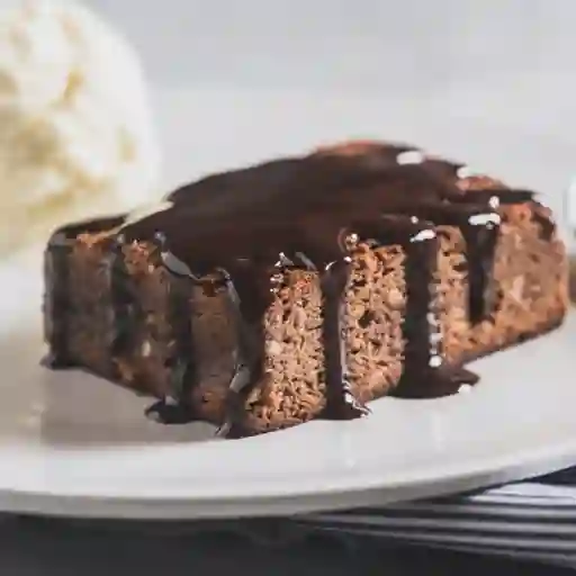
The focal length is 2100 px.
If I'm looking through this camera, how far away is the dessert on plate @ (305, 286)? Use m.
roughly 0.348 m

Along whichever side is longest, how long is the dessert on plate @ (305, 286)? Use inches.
roughly 3.5 in

